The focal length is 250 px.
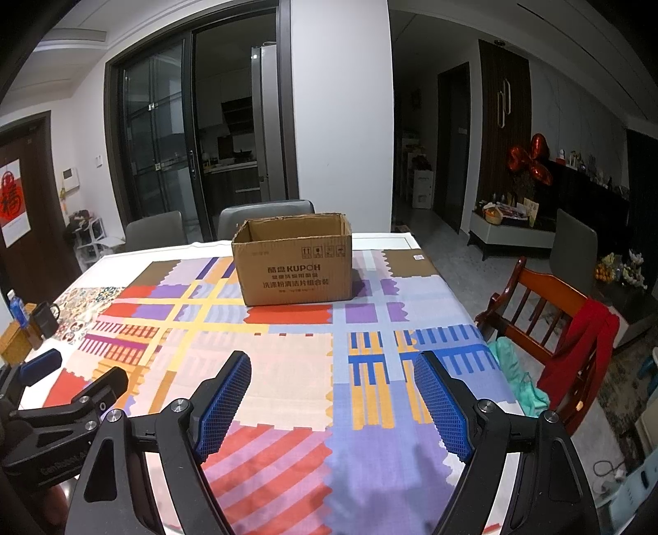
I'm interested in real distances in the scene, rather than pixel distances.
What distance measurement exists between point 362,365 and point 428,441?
0.169 m

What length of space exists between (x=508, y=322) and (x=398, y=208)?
326.9 cm

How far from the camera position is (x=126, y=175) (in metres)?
1.447

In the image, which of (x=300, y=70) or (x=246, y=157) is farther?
(x=246, y=157)

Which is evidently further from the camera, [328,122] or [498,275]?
[498,275]

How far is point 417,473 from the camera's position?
9.48 inches

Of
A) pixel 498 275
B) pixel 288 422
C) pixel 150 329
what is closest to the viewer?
pixel 288 422

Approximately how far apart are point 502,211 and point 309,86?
200.2 cm

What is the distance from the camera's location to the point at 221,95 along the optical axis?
264.8cm

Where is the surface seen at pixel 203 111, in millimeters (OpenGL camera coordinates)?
(-1912, 2544, -2760)

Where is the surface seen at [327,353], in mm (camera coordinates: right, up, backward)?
(-10, -121, -428)

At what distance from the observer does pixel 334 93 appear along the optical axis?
118.6 cm

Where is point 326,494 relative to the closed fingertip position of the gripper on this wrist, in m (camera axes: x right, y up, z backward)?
(-0.009, -0.216, -0.098)

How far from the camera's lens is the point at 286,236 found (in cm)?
60.8

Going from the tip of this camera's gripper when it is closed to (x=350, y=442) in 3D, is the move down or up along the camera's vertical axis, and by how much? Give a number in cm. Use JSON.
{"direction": "down", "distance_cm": 17.4}

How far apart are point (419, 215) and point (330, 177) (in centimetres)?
219.2

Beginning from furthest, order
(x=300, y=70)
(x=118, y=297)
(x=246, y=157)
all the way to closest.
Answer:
1. (x=246, y=157)
2. (x=300, y=70)
3. (x=118, y=297)

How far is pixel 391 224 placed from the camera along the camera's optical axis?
167.3cm

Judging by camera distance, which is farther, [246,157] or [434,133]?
[246,157]

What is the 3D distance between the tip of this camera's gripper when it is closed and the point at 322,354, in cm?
31.0

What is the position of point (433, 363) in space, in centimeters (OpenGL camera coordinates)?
(4.5, -3.6, -10.3)

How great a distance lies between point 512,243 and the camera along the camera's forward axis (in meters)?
2.063

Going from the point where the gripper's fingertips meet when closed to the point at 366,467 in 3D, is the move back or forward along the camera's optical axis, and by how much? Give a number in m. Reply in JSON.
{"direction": "forward", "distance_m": 0.127}

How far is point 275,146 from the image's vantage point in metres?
1.495

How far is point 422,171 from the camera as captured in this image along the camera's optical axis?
3266mm

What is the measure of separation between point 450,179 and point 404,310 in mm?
3094

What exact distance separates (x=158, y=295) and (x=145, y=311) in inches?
2.88
